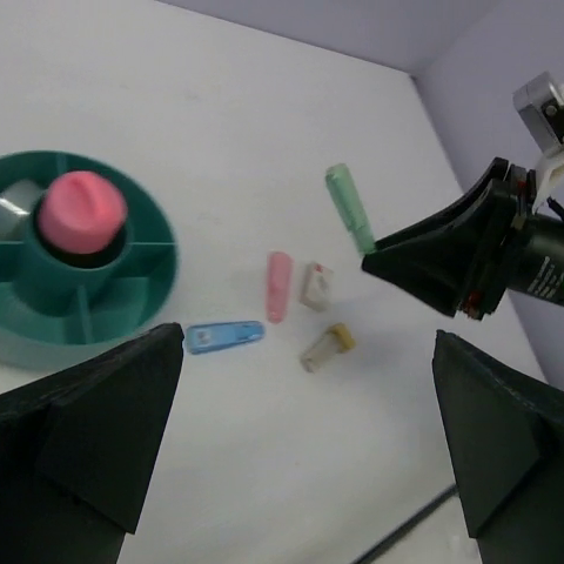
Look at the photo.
<question>Work out how far the gripper fingertips are from the round teal organiser at (37, 311). Report lengths in meters. Answer in a sentence.</question>
<answer>It measures 0.281 m.</answer>
